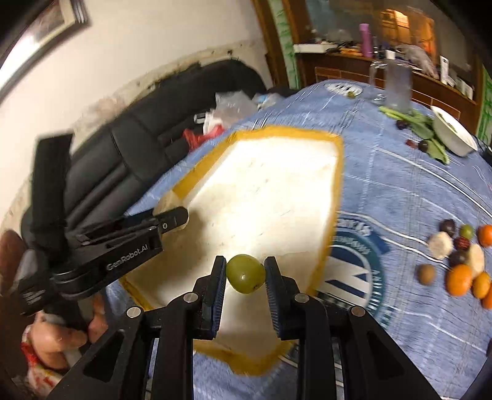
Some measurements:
Question: How wide is the small green fruit seen at [245, 272] where the fingers would close on it? Measure in cm.
Answer: 2.4 cm

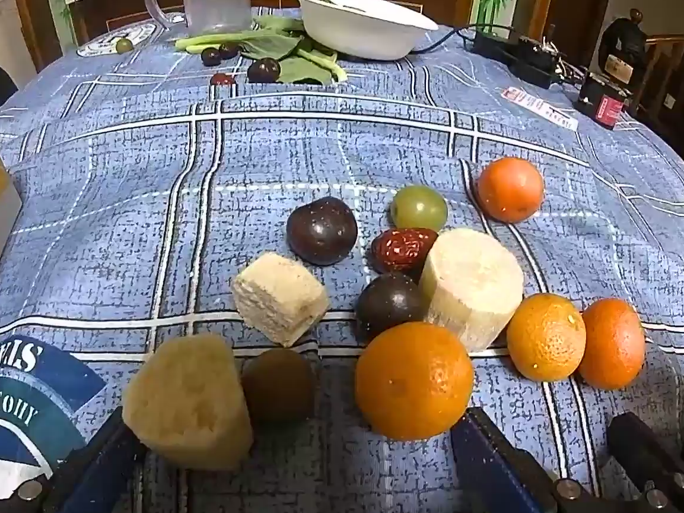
Question: How wide is the dark fruit seen at [323, 229] where the fingers would close on it? Measure in cm.
Answer: 2.8 cm

